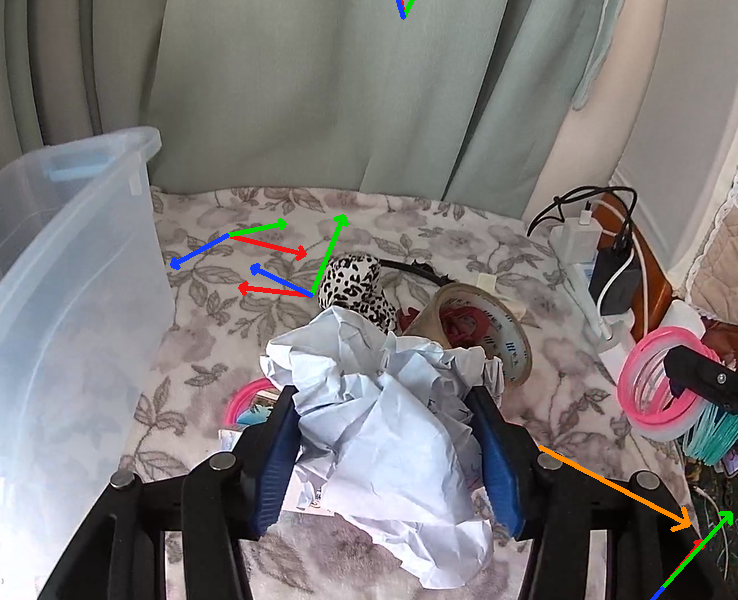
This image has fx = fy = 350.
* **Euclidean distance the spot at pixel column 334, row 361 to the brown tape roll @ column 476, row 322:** 17cm.
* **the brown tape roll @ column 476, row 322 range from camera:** 25cm.
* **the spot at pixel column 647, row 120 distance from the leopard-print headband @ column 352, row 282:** 40cm.
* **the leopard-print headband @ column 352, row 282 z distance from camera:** 25cm.
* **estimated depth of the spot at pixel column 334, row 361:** 10cm.
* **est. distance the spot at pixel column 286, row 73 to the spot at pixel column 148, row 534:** 39cm.
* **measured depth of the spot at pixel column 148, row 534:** 6cm.
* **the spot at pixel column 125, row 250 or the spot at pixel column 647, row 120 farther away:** The spot at pixel column 647, row 120.
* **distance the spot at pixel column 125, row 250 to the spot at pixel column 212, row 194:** 26cm.
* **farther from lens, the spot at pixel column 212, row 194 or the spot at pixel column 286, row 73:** The spot at pixel column 212, row 194.
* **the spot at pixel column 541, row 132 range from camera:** 37cm.
